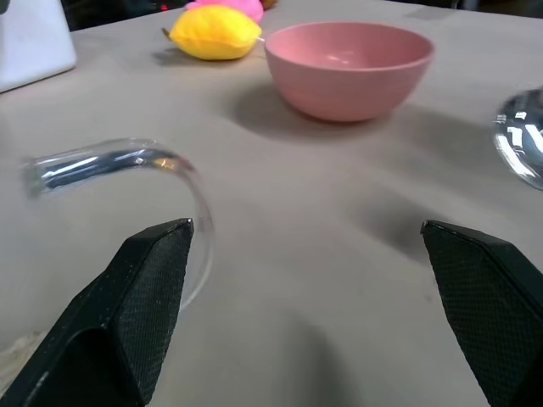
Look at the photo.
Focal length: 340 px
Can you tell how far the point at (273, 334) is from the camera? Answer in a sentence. It's about 12.3 cm away.
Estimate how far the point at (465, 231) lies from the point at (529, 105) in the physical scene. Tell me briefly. Roughly 9.3 cm in a straight line.
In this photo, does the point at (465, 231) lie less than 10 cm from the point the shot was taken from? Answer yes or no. Yes
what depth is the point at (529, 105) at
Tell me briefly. Roughly 13.8 cm.
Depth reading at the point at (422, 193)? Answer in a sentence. The point at (422, 193) sits about 18.4 cm away.
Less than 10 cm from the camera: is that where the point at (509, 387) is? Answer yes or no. Yes
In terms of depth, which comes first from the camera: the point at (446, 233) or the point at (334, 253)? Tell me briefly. Looks like the point at (446, 233).
